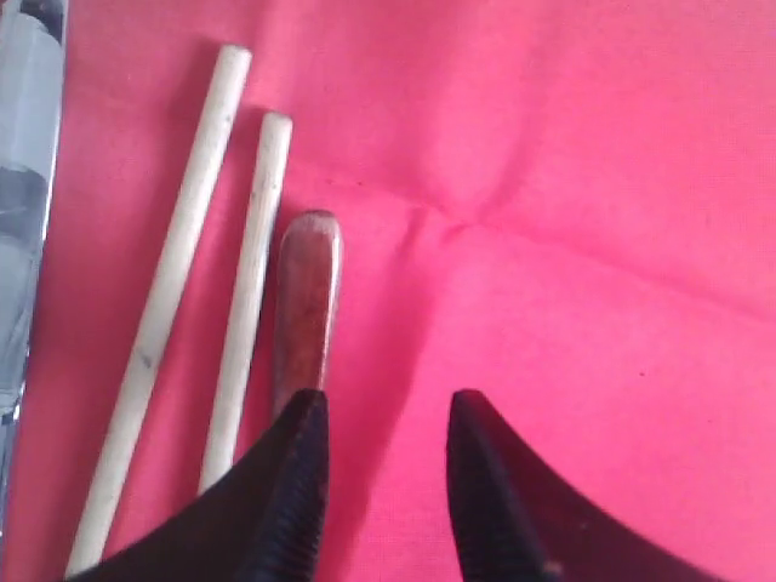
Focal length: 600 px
Please say distance from gripper finger tip until the spoon handle located at (306,303).
4.0 cm

Which direction and how far sideways to align the fingertips with the chopsticks located at (249,279)?
Left 3.4 cm

How far in front of the end effector tip, along its axis, is the chopsticks located at (249,279)?
3.4 cm

